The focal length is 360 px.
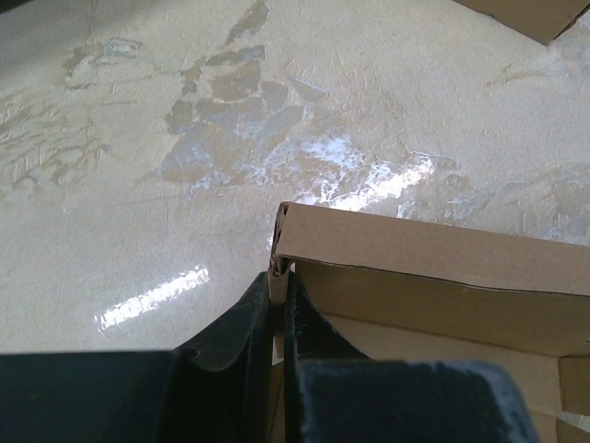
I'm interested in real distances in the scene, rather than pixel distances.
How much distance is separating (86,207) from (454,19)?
0.23 metres

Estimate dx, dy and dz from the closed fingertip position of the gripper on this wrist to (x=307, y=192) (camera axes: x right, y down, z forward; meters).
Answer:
(0.012, -0.041, 0.038)

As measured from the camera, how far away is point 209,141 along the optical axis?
7.50 inches

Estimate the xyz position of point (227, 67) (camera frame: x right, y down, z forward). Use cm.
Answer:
(-4.1, -8.6, 19.8)

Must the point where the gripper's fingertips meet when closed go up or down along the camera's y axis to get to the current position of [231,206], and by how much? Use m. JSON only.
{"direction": "up", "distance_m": 0.034}

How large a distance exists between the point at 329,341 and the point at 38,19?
24.2 cm

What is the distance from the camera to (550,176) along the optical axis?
0.619 ft

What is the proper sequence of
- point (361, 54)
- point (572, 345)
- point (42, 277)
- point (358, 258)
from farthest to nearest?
1. point (361, 54)
2. point (42, 277)
3. point (572, 345)
4. point (358, 258)

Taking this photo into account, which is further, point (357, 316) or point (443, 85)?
point (443, 85)

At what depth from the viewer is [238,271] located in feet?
0.59

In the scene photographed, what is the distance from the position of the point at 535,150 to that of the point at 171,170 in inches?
7.62

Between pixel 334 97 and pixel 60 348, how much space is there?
0.617 ft

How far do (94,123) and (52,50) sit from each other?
0.05m

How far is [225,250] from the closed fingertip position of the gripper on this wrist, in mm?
46

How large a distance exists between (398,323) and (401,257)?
87 mm

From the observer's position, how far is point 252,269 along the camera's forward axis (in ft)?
0.59

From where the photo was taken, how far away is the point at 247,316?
9.9 centimetres

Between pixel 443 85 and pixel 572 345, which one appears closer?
pixel 572 345

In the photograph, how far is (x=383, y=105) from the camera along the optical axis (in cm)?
19.4

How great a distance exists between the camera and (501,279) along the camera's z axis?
0.09 metres

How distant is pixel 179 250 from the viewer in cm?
18.1

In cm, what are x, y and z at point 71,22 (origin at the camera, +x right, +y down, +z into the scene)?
(-13.0, -11.4, 20.2)

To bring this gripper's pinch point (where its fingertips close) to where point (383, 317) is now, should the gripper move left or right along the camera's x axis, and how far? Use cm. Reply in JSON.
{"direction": "right", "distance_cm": 4.7}

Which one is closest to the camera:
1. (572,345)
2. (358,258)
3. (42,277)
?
(358,258)

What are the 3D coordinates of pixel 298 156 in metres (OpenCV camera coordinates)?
(-0.001, -0.036, 0.189)

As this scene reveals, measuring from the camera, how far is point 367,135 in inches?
7.54

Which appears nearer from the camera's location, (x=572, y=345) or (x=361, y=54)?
(x=572, y=345)
